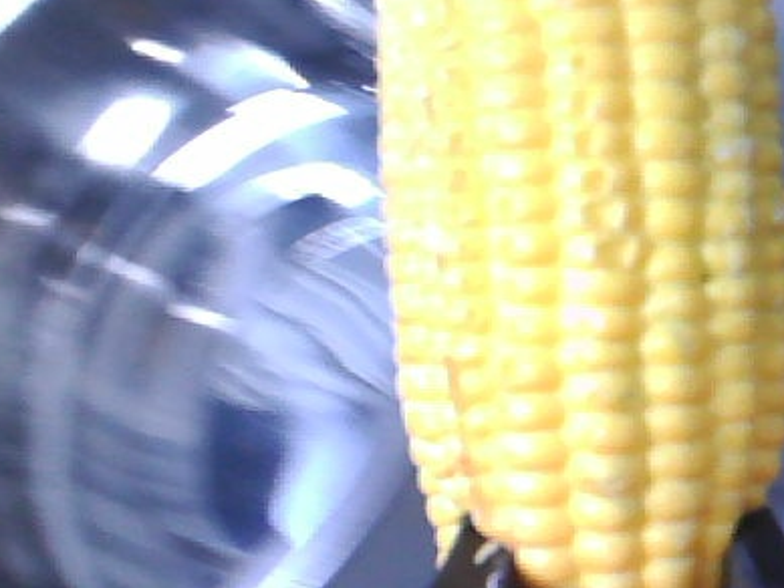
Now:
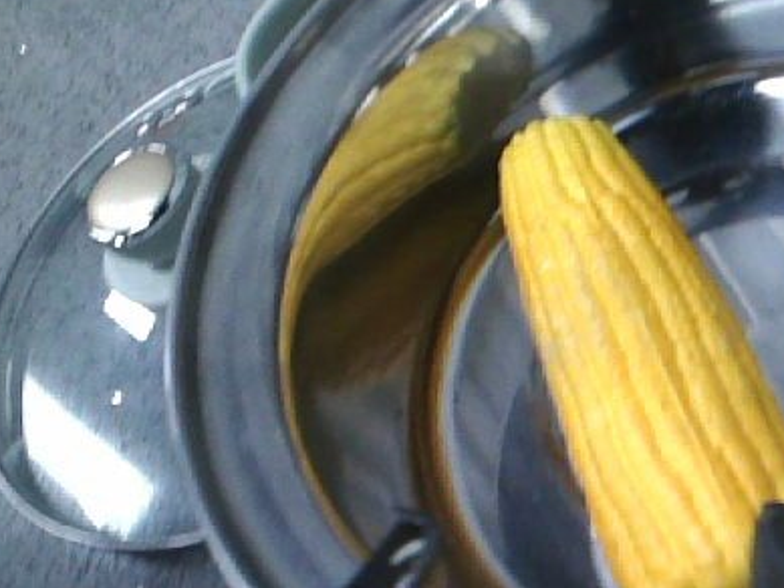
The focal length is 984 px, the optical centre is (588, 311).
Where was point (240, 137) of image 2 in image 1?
out of view
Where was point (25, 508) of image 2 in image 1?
out of view
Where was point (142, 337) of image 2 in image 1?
out of view
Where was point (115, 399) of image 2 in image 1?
out of view
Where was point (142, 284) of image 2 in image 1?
out of view
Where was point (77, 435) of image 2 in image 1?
out of view
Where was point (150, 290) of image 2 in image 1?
out of view
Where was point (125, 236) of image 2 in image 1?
out of view
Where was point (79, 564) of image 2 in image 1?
out of view
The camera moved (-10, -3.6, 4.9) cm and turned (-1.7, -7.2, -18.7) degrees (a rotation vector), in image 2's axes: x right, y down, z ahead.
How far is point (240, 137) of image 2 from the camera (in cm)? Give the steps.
In image 1: out of view, so can't triangulate
Depth ≈ 22.9 cm
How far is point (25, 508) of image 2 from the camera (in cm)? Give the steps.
In image 1: out of view, so can't triangulate
Depth ≈ 36.1 cm
